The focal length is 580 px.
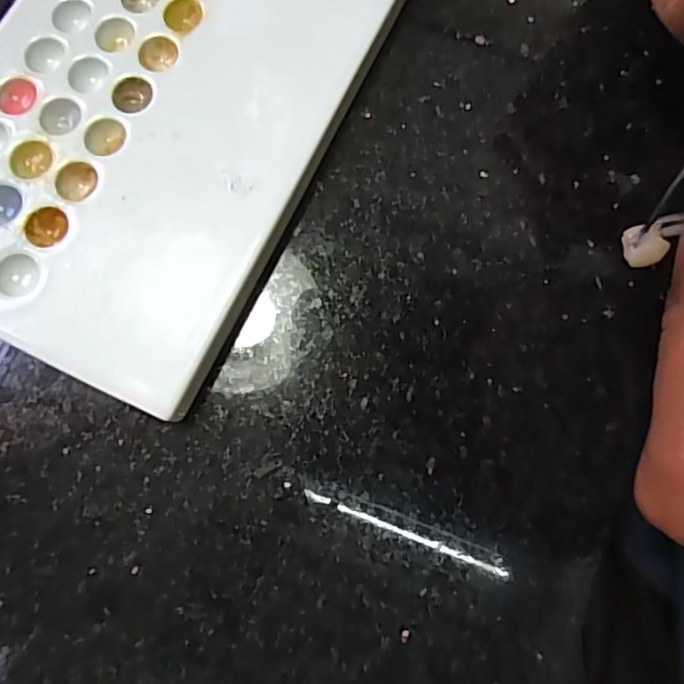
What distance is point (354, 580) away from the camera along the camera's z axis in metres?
0.142

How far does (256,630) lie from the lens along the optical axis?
0.140 m

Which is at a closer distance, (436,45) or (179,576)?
(179,576)

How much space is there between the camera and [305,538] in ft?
0.472

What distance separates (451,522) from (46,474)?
0.099 metres

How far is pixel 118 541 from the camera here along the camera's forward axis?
0.144 metres

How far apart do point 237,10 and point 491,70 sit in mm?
75

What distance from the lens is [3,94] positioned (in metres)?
0.152

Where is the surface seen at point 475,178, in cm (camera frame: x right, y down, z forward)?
(3.8, -4.6, 15.8)

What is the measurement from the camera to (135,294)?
14.2 centimetres

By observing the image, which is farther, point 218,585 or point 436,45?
point 436,45

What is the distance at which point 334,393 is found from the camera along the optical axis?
14.9 cm

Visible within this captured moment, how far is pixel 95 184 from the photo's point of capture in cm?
14.8

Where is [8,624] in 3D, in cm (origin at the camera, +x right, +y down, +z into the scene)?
(-7.6, 6.4, 14.1)

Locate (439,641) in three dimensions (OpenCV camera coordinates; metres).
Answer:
(0.023, 0.069, 0.139)

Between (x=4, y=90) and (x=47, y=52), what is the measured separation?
15 mm

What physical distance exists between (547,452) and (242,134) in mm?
114

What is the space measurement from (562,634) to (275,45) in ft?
0.546

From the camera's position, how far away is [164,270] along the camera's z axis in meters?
0.142

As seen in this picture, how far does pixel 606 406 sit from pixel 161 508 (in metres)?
0.114
